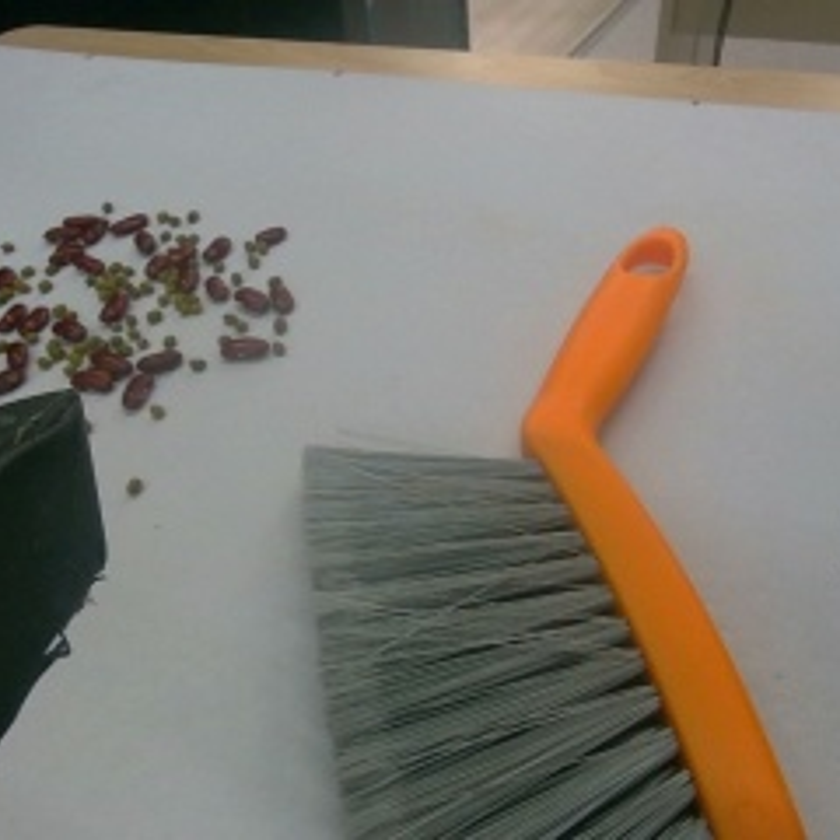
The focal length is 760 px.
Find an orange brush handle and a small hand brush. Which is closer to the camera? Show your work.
Orange brush handle: pixel (614, 337), depth ≈ 22.0 cm
Small hand brush: pixel (540, 715), depth ≈ 14.6 cm
Compare the depths: 14.6 < 22.0
Closer: small hand brush
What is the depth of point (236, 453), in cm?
22.4
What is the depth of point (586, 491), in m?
0.177
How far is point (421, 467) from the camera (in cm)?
20.0
